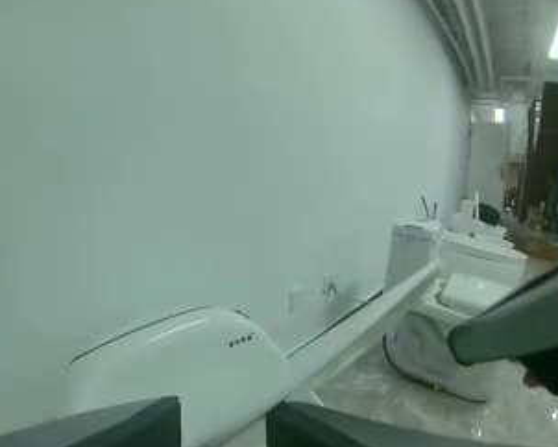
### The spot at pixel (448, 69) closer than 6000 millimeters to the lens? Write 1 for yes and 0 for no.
1

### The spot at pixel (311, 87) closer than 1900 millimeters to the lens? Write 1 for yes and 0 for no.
1

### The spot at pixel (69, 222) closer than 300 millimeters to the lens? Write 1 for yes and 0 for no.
0

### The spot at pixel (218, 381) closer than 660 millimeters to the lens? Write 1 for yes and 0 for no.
1

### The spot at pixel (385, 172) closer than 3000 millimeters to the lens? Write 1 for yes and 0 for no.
1

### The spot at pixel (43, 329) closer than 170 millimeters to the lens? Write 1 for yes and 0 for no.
0

